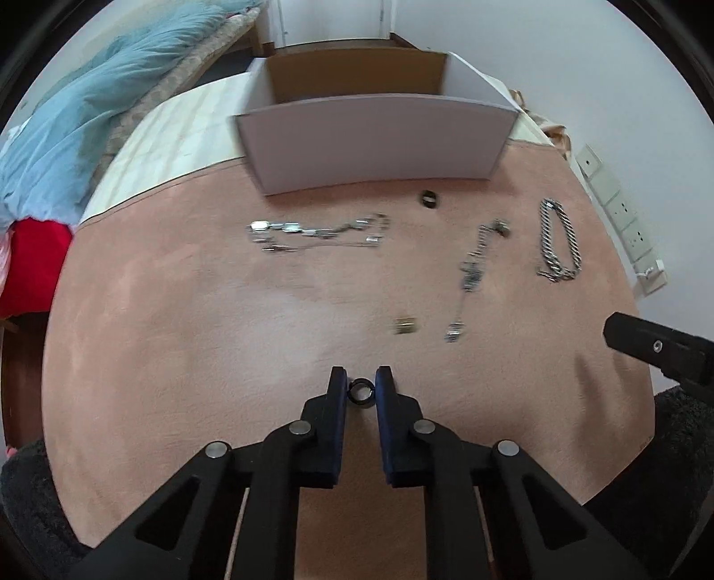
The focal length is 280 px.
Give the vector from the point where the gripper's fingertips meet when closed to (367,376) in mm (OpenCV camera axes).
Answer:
(5, 2, 5)

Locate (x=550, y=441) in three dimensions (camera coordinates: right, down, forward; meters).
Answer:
(0.116, 0.083, 0.119)

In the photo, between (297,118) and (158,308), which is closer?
(297,118)

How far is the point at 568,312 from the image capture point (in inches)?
5.89

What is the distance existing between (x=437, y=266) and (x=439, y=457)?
0.388 feet

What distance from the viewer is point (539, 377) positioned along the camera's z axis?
0.134 meters

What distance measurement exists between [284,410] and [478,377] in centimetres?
10.4

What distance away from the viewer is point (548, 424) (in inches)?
4.85

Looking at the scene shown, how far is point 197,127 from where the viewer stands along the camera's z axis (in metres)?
0.224

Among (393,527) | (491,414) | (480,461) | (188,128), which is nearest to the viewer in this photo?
(480,461)

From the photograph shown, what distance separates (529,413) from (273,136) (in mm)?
218

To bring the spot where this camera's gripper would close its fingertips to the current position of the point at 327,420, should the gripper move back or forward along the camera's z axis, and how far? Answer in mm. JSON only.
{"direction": "back", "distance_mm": 49}

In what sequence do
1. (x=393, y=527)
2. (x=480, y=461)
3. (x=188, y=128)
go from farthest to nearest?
1. (x=188, y=128)
2. (x=393, y=527)
3. (x=480, y=461)

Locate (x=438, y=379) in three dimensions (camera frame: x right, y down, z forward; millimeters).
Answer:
(42, 40, 135)

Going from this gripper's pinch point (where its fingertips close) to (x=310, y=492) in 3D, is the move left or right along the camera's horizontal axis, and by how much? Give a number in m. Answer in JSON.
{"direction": "left", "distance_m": 0.024}

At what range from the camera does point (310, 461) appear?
66 millimetres

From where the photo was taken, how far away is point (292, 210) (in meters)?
0.173

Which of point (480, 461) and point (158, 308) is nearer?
point (480, 461)

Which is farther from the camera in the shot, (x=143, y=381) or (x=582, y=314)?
(x=582, y=314)

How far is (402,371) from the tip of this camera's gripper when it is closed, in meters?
0.023

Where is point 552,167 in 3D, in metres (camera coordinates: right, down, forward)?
(0.203, -0.142, 0.207)

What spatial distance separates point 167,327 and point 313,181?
0.137m

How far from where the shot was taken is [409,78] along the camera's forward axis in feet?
0.635

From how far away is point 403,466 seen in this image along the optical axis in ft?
0.210

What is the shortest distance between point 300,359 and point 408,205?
12.1 cm

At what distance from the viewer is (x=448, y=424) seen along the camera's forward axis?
4.96 inches

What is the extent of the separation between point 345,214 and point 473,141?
10.4 centimetres
